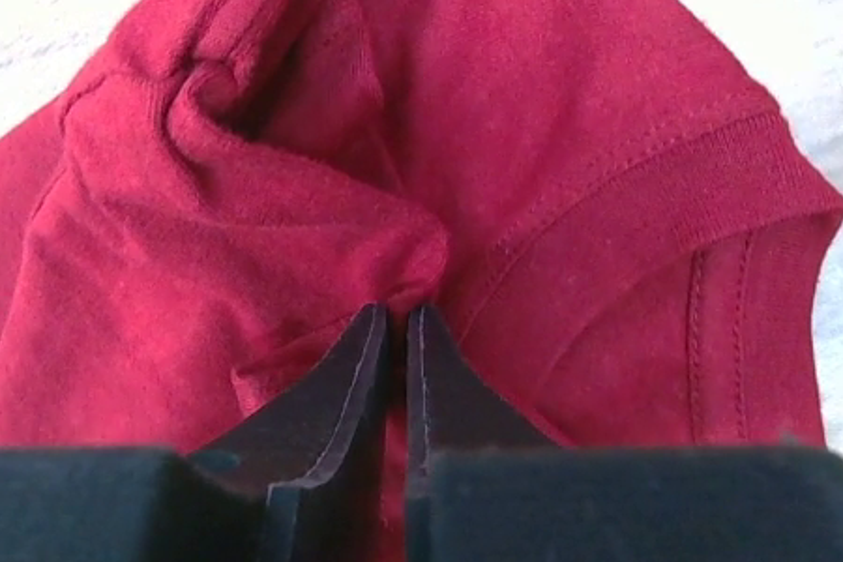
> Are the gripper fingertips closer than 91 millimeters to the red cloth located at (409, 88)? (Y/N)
Y
